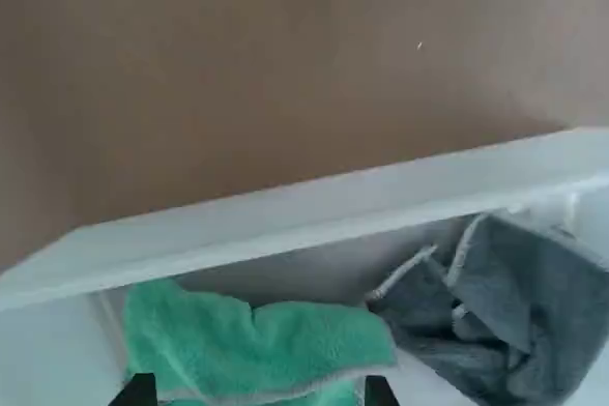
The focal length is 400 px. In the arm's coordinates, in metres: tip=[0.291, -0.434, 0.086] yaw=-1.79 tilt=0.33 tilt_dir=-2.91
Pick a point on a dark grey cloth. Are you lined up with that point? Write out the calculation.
Dark grey cloth: pixel (513, 323)
Where the gripper would land: (249, 279)
Offset right in the image ≈ 0.152 m
Offset up in the image ≈ -0.024 m
Image right, in the arm's axes = (cos(yaw), sin(yaw)) = (cos(-1.79), sin(-1.79)) = (-0.217, -0.976)
Image up, in the arm's axes = (-sin(yaw), cos(yaw)) = (0.976, -0.217)
Move = offset right × image right + offset up × image up = 0.152 × (-0.217, -0.976) + (-0.024) × (0.976, -0.217) = (-0.056, -0.143) m
Target = tip + move = (0.291, -0.434) + (-0.056, -0.143) = (0.235, -0.577) m
Distance to move = √((-0.056)² + (-0.143)²) = 0.154 m
Lined up (within 0.02 m)? 0.154 ≥ 0.02, so no
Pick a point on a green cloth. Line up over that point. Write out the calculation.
Green cloth: pixel (253, 378)
Where the gripper would land: (249, 279)
Offset right in the image ≈ -0.003 m
Offset up in the image ≈ -0.025 m
Image right, in the arm's axes = (cos(yaw), sin(yaw)) = (cos(-1.79), sin(-1.79)) = (-0.217, -0.976)
Image up, in the arm's axes = (-sin(yaw), cos(yaw)) = (0.976, -0.217)
Move = offset right × image right + offset up × image up = -0.003 × (-0.217, -0.976) + (-0.025) × (0.976, -0.217) = (-0.024, 0.008) m
Target = tip + move = (0.291, -0.434) + (-0.024, 0.008) = (0.267, -0.426) m
Distance to move = √((-0.024)² + 0.008²) = 0.025 m
Lined up before moving (within 0.02 m)? 0.025 ≥ 0.02, so no
